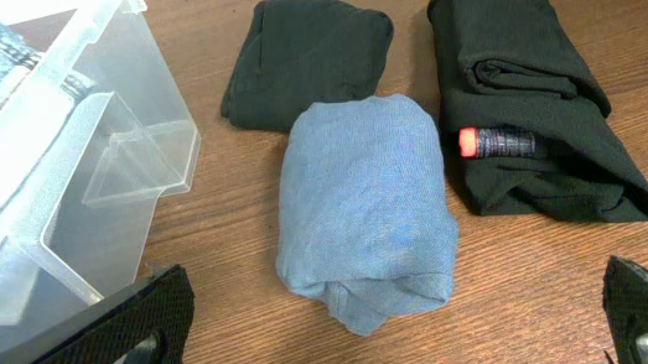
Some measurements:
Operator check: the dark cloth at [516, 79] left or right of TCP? right
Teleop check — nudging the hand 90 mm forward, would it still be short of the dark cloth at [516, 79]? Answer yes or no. yes
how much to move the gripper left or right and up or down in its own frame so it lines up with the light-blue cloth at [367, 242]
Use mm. left by 7 mm; down by 48 mm
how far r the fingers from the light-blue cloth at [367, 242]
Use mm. about 90 mm
